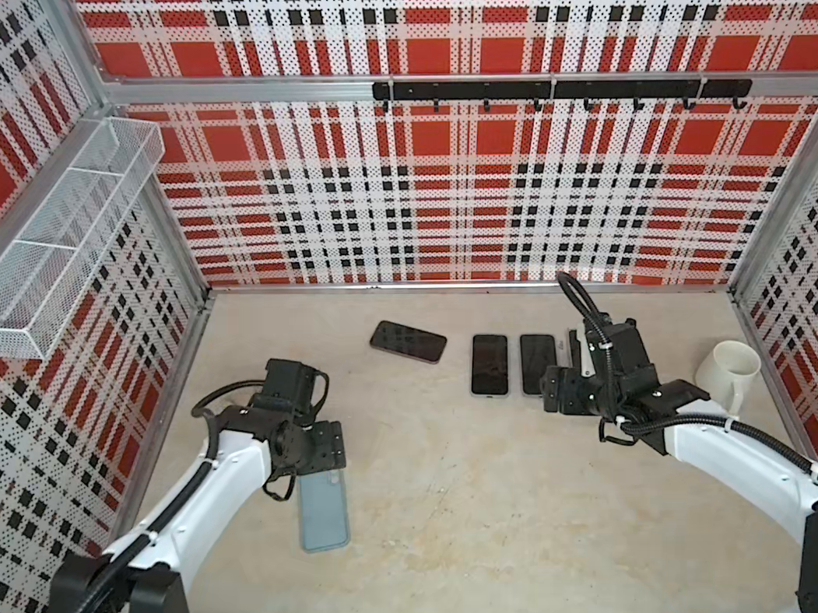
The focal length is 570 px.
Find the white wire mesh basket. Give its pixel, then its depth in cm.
(44, 274), 72.8 cm
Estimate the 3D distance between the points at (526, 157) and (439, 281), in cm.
36.3
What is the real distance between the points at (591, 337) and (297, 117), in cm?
63.1
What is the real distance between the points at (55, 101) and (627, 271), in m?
1.079
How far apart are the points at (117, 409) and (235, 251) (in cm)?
39.8
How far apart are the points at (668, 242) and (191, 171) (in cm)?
95.4
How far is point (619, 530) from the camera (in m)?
0.907
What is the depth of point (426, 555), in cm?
87.7
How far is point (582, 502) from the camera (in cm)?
94.2
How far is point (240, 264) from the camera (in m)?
1.235
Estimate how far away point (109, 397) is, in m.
0.953
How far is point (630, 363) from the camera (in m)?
0.684
